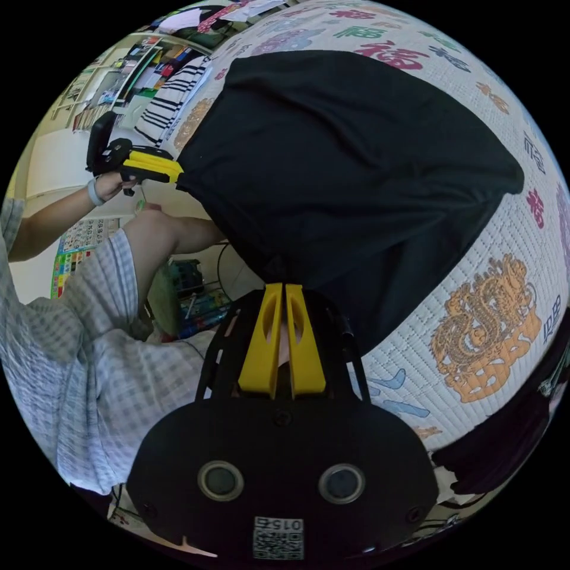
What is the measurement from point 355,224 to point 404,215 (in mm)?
44

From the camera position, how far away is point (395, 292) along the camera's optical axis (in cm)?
12.9

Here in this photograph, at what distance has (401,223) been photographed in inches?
4.49

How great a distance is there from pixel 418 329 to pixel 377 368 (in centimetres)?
6.0

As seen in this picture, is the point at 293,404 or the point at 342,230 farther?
the point at 342,230

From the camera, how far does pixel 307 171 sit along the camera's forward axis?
138mm

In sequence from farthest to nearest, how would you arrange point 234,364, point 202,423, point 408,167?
point 408,167, point 234,364, point 202,423

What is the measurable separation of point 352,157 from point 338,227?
2.78 inches

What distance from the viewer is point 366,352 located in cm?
15.3

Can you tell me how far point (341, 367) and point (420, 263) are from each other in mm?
120

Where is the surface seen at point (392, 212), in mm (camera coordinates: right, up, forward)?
(92, 65, 116)

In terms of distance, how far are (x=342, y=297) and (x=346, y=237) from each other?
57 mm

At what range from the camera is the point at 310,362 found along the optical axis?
67 mm

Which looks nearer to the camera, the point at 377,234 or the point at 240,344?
the point at 240,344

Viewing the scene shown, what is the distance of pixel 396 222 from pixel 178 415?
18.3 cm

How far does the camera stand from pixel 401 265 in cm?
12.2

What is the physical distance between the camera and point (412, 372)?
133mm

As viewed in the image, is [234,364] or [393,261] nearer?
[234,364]

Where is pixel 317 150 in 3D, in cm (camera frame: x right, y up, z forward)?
(3.3, 13.5, 12.7)

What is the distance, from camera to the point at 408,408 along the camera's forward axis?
0.141 meters

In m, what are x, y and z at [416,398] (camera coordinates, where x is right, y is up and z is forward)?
(0.158, -0.129, 0.134)

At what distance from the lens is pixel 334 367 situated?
0.064 meters

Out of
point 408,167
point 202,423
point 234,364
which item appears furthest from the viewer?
point 408,167
